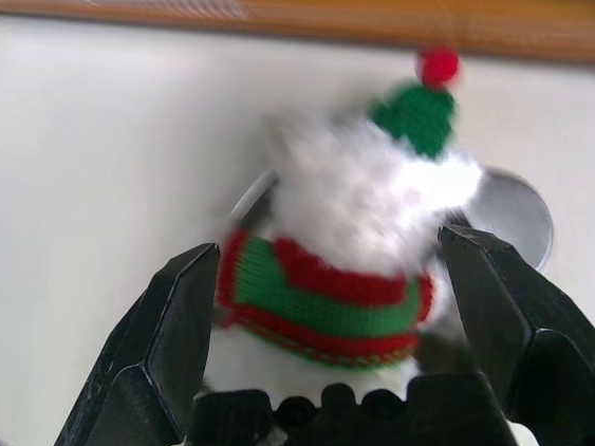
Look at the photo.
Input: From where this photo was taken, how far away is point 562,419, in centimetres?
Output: 6.7 centimetres
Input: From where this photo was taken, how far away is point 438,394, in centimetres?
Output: 6.2 centimetres
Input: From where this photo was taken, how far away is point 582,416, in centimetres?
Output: 6.3 centimetres
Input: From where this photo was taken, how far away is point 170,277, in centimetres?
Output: 8.2 centimetres
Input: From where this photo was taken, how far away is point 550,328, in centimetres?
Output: 6.8 centimetres
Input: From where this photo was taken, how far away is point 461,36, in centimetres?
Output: 19.2 centimetres
